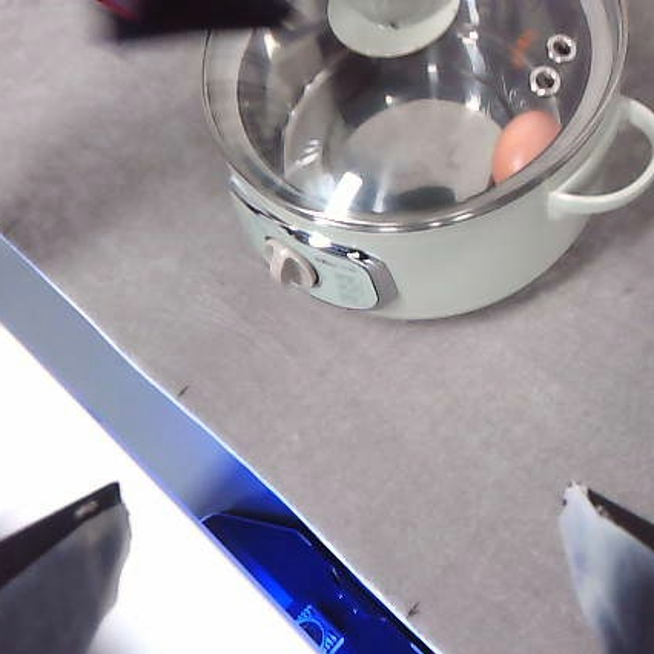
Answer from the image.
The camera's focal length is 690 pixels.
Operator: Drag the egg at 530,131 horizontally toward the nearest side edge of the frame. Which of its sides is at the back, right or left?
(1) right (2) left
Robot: 2
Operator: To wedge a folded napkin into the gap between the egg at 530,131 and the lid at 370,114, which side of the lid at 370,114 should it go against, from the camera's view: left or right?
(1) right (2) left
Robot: 1
